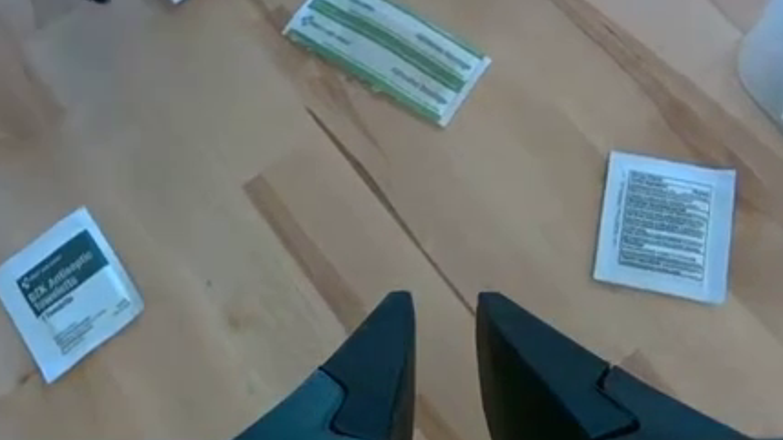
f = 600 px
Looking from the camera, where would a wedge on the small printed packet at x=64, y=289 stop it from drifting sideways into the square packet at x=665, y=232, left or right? right
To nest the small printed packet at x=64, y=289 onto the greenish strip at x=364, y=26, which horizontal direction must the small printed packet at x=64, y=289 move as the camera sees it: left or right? right
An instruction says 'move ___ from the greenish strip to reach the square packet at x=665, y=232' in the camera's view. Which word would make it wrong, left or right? left
